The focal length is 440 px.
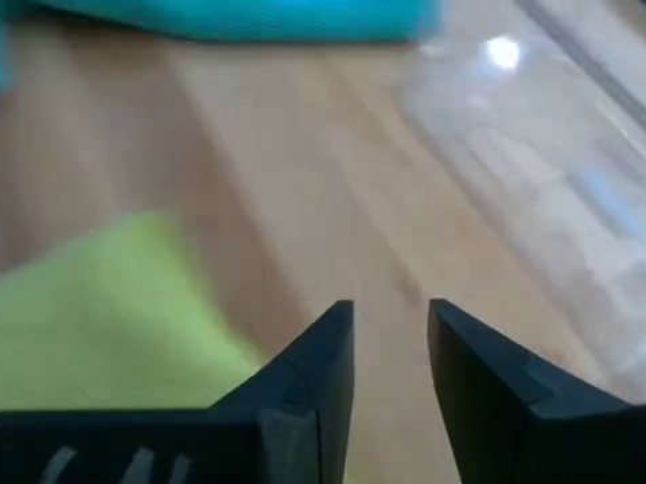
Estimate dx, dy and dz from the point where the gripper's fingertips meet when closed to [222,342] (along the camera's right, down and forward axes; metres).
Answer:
(-0.050, 0.014, 0.036)

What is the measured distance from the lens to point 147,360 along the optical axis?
13.8 centimetres

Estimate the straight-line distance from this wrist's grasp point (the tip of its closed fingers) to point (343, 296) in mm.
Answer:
53

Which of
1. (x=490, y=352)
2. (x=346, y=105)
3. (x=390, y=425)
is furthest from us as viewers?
(x=346, y=105)

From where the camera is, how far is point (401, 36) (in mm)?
235

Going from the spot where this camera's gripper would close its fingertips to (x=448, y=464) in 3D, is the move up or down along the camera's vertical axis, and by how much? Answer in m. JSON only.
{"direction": "down", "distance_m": 0.054}

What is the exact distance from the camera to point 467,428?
0.078 m

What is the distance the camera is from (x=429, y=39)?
0.789ft

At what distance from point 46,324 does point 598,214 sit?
0.228 meters

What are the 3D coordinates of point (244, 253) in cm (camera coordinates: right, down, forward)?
(-2.8, 0.4, 16.2)

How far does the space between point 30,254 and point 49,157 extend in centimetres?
4.1

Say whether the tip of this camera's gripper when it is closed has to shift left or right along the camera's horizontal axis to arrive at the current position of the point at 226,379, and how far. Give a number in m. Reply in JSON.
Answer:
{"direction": "left", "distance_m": 0.047}

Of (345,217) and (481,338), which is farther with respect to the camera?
(345,217)

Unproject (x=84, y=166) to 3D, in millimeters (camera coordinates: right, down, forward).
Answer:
(-90, -29, 171)

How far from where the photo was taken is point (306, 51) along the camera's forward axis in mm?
218

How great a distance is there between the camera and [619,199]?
0.682 ft

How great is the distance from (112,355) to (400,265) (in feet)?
0.339

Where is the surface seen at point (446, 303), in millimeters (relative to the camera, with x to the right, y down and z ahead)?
(29, 15, 102)

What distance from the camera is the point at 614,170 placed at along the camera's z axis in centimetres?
21.7

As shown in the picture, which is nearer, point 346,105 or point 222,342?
point 222,342

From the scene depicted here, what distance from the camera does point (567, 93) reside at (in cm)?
24.0

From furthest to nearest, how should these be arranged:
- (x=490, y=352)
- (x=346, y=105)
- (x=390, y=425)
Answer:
(x=346, y=105)
(x=390, y=425)
(x=490, y=352)

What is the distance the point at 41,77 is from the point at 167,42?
0.054m

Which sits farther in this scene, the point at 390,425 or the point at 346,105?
the point at 346,105

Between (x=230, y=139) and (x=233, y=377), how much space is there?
9.8 cm

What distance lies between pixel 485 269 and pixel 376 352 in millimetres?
60

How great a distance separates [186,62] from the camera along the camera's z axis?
0.663 ft
